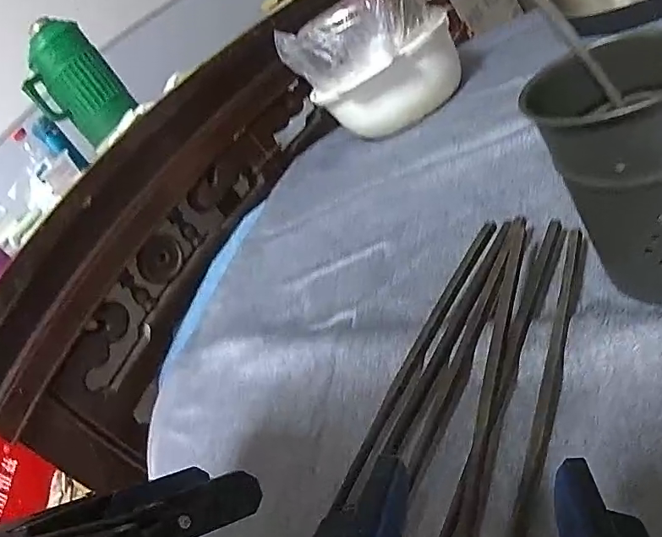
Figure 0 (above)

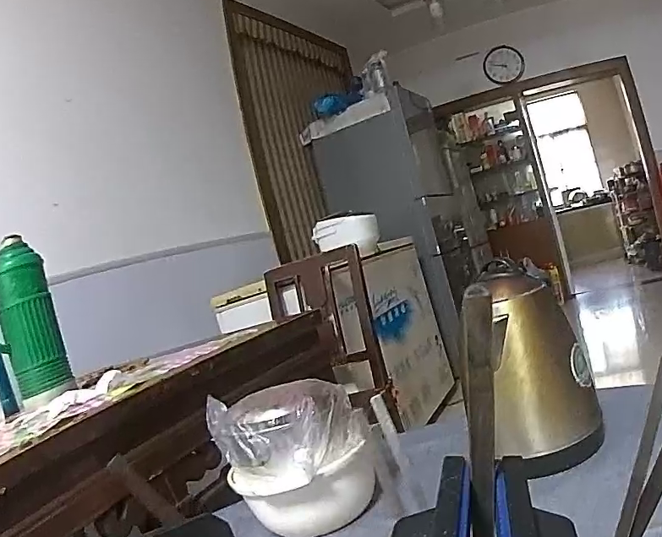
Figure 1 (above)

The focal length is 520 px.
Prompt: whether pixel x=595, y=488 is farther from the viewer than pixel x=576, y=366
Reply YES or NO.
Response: NO

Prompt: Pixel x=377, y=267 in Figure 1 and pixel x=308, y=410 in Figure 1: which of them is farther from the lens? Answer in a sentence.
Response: Pixel x=377, y=267 in Figure 1 sits farther back.

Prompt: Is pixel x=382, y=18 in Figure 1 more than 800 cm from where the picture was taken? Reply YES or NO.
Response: NO

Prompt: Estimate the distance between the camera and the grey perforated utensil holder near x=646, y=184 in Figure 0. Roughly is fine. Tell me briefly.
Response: Roughly 16 cm from the viewpoint.

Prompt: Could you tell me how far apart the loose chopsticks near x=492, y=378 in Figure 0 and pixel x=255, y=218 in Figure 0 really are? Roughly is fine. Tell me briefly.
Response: Straight line: 48 cm.

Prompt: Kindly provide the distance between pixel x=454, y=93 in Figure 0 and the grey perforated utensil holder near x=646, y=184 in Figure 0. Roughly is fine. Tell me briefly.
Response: Estimated: 43 cm.

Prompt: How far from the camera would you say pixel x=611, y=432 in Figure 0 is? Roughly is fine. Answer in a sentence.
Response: The depth is 17 cm.

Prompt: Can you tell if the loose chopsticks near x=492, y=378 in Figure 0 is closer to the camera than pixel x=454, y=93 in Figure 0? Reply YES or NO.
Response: YES

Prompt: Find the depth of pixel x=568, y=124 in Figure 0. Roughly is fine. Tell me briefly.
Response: Approximately 16 cm.

